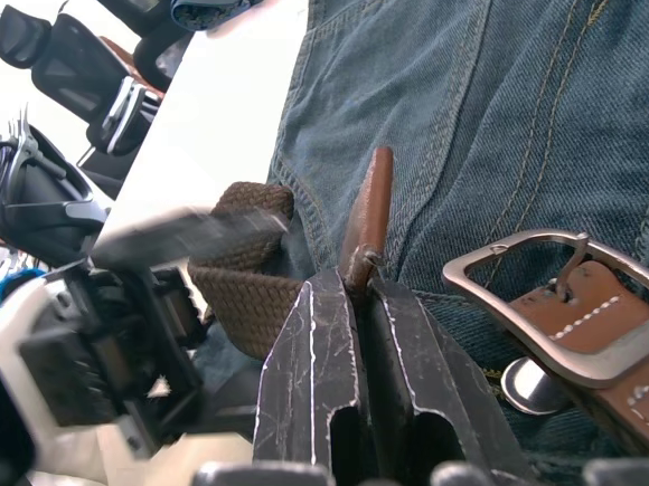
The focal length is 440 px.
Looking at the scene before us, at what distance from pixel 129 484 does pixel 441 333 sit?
0.939ft

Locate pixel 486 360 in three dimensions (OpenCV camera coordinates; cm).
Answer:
(4.8, 3.5, 13.0)

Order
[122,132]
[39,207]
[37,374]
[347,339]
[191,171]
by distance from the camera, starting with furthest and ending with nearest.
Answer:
[122,132], [39,207], [191,171], [37,374], [347,339]

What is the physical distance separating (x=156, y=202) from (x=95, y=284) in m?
0.330

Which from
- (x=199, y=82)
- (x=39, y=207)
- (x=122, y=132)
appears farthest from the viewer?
(x=122, y=132)

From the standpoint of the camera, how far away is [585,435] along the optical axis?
0.344 feet

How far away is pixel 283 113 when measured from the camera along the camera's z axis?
30.5cm

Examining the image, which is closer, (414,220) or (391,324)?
(391,324)

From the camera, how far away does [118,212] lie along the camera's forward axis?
57.9 cm

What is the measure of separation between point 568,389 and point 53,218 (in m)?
1.122

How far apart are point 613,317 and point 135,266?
5.85 inches

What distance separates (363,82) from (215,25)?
37.3 cm

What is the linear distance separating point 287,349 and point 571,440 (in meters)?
0.082

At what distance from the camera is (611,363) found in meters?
0.085

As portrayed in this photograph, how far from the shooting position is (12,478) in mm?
132

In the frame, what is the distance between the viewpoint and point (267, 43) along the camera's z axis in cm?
38.8

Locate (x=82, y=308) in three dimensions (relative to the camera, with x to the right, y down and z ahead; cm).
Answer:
(-8.3, 2.3, 15.0)

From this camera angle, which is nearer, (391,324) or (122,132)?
(391,324)

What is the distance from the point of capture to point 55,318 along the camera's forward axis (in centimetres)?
15.4

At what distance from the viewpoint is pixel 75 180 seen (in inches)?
42.62

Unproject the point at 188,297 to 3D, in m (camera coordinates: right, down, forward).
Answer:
(-0.056, 0.023, 0.182)

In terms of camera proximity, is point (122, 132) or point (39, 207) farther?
point (122, 132)

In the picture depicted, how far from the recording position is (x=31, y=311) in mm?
157
